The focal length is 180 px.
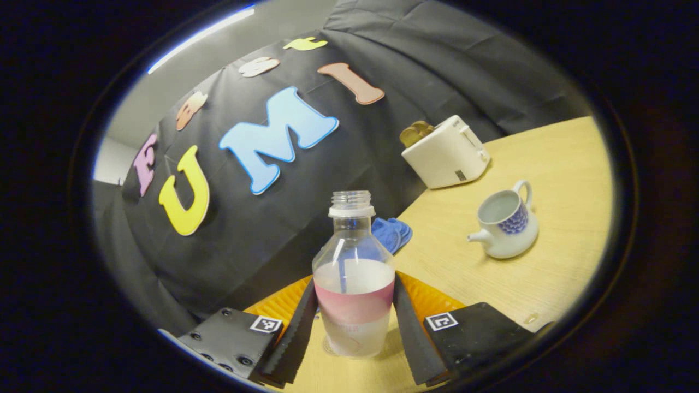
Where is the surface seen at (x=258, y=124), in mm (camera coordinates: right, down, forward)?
(-324, -296, 495)

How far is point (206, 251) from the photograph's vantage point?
1.514 feet

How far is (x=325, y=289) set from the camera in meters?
0.10

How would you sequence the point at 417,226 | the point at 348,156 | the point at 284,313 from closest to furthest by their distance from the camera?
the point at 284,313
the point at 417,226
the point at 348,156

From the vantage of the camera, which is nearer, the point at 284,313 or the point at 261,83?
the point at 284,313

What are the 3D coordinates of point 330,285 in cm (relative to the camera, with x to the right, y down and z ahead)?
(-1.3, 6.3, 9.9)

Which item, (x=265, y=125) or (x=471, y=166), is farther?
(x=265, y=125)

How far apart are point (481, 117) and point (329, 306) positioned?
2.803 feet

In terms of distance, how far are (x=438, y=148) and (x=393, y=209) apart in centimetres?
26.8

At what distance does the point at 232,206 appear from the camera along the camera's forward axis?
0.48m

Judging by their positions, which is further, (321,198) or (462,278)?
(321,198)

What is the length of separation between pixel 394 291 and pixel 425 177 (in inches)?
18.64

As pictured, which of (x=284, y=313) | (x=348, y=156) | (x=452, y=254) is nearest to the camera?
(x=284, y=313)

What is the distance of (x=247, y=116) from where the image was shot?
1.613ft

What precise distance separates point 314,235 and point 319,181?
0.19 m

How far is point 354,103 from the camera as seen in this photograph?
54.6cm

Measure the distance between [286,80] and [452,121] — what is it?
63.4cm

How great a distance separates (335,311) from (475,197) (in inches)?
15.58

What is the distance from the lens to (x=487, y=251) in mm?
170

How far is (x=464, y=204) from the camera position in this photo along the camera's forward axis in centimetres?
35.1

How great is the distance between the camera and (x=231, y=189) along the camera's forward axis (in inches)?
19.05

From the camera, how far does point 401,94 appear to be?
577 millimetres

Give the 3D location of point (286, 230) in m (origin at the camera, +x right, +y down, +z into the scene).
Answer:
(-0.198, 0.110, 0.505)
